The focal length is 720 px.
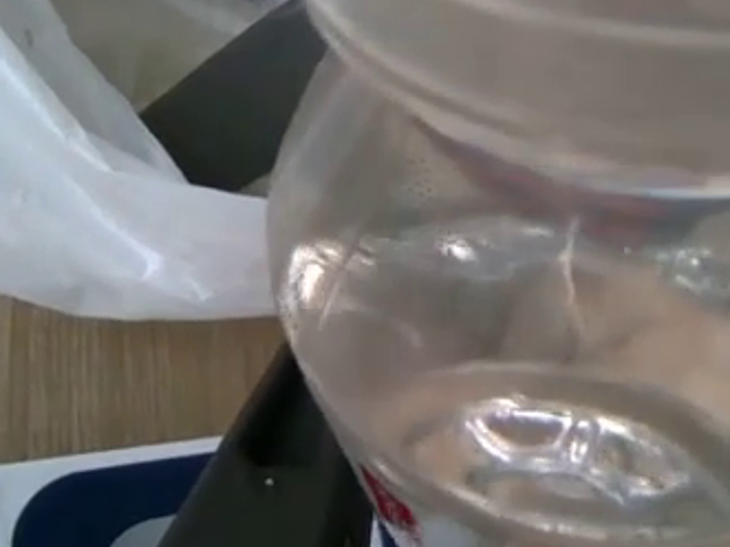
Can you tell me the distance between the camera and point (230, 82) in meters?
0.189

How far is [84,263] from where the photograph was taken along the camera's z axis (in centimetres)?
15.4

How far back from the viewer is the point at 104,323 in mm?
214

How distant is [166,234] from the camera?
0.150 metres

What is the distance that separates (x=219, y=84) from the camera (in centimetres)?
19.1
